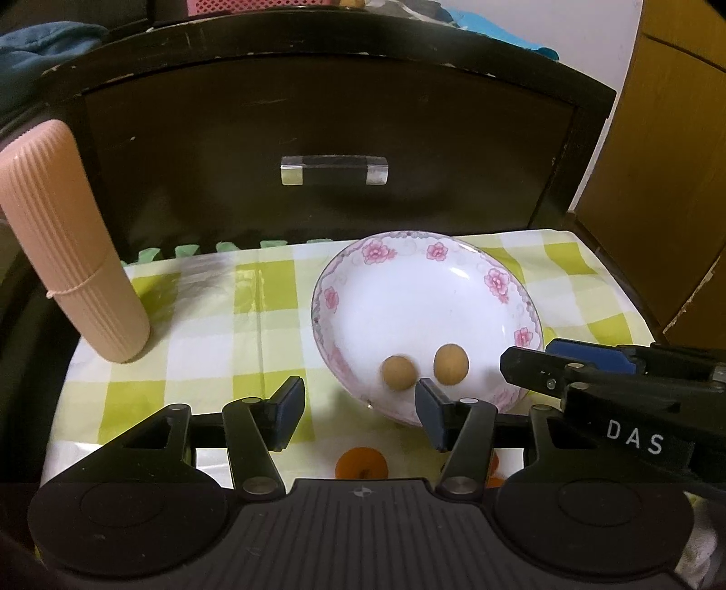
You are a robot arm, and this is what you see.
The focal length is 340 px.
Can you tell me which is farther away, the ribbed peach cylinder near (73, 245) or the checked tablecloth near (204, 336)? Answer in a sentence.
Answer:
In terms of distance to the camera, between the ribbed peach cylinder near (73, 245) and the checked tablecloth near (204, 336) the larger belongs to the checked tablecloth.
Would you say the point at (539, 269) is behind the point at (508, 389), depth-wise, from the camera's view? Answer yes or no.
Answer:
Yes.
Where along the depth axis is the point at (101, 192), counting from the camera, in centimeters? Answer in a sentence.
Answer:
The picture puts the point at (101, 192) at a depth of 25.0 cm.
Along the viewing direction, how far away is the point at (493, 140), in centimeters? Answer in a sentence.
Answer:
The depth of the point at (493, 140) is 27.4 cm.
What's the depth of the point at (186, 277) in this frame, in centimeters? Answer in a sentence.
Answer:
The distance between the lens and the point at (186, 277) is 29.3 cm.
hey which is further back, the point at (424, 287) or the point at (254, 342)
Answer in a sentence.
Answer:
Depth comparison of the point at (424, 287) and the point at (254, 342): the farther is the point at (424, 287).
